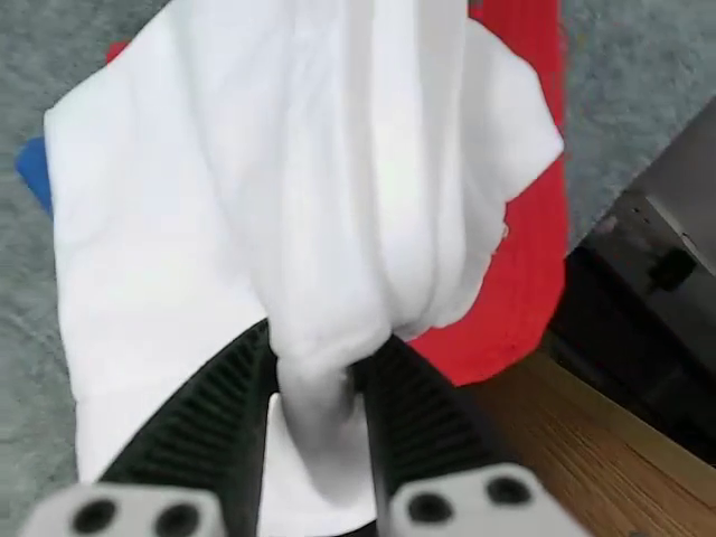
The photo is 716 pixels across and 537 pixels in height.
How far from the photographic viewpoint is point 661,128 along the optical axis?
0.282 m

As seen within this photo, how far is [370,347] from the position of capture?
116 millimetres

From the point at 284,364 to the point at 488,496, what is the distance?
0.180 feet

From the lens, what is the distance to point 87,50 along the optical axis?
0.706 ft

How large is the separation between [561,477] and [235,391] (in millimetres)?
277

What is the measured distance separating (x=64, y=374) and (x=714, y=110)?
688mm

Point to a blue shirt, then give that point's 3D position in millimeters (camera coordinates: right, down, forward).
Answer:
[34,168], at (-123, -37, 198)

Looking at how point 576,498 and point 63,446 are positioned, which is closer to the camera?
point 63,446

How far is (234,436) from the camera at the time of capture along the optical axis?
0.090 metres

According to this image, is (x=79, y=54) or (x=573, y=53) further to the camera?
(x=573, y=53)

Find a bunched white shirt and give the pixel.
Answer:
(281, 168)

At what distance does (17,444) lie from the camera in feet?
0.796

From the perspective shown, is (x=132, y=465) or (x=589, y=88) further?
(x=589, y=88)

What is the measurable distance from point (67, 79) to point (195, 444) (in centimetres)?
19.3

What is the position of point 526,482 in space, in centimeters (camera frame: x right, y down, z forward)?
(2.7, 3.4, 7.9)

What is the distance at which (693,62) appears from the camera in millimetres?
277

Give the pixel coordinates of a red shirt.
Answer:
[526, 281]

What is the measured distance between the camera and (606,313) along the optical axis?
107.5 centimetres

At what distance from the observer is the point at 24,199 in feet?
0.734

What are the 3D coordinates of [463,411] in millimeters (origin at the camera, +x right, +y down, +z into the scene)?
(21, 28, 96)
